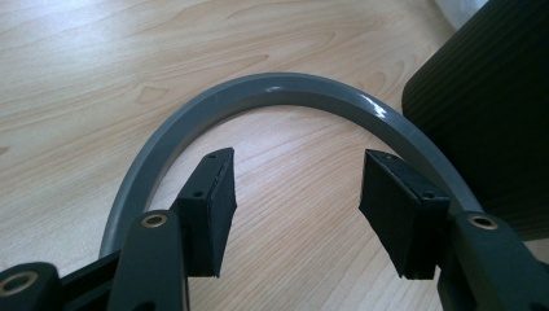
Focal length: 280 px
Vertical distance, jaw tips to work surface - 6.0 cm
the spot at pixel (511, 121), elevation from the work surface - 7.2 cm
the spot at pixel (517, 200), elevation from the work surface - 4.1 cm
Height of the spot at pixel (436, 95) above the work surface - 3.6 cm
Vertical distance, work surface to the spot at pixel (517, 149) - 6.5 cm
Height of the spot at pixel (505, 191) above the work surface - 3.9 cm
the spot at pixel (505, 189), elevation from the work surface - 4.0 cm
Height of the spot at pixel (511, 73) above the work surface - 8.7 cm
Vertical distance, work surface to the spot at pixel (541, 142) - 7.7 cm
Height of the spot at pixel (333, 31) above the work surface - 0.0 cm
